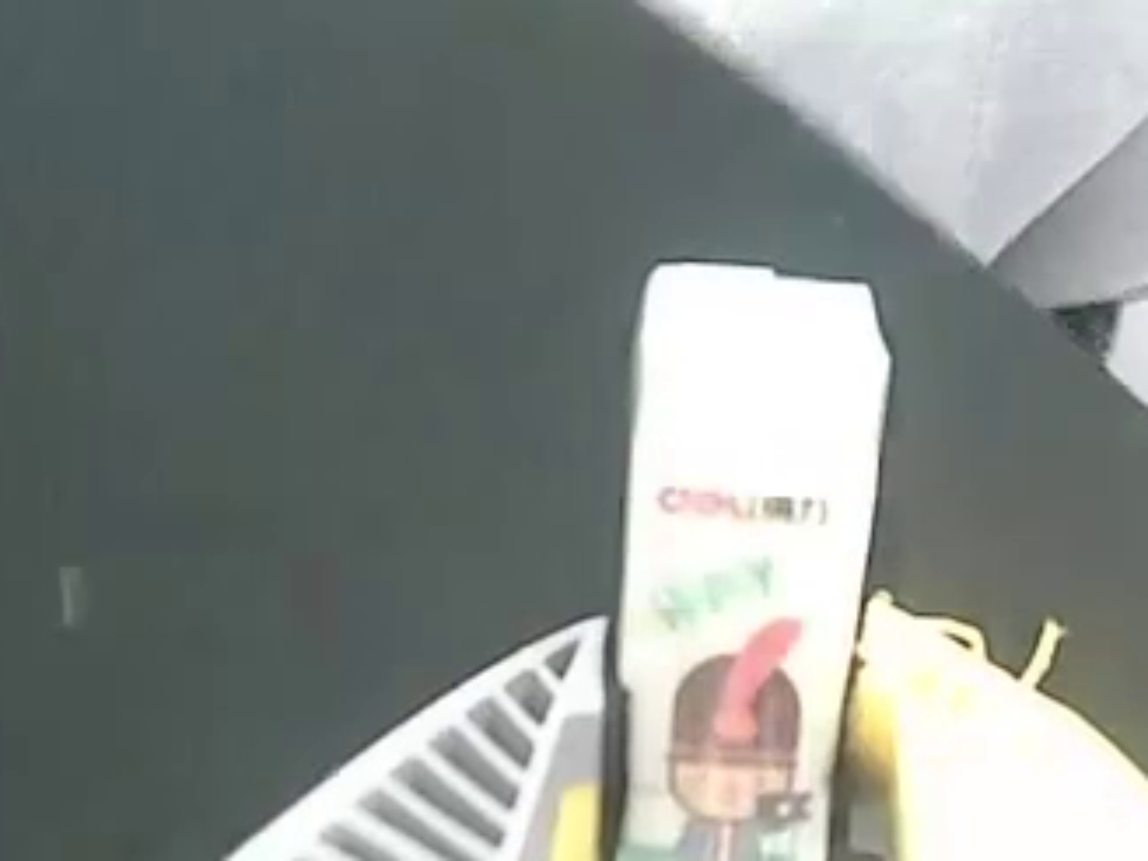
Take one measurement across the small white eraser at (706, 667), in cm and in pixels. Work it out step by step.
Real size ~ 1.7 cm
Edge pixels: (608, 658), (849, 681)
Size in pixels = sqrt((849 - 608)**2 + (681 - 658)**2) = 242 px
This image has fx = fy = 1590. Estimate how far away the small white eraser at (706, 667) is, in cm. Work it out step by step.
Distance from the camera = focal length * real size / size in pixels = 1590 * 1.7 / 242 = 11.2 cm
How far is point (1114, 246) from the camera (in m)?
0.636
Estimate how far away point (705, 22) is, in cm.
47.6
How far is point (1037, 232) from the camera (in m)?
0.629
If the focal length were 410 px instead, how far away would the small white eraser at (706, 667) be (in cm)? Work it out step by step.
Distance from the camera = focal length * real size / size in pixels = 410 * 1.7 / 242 = 2.9 cm
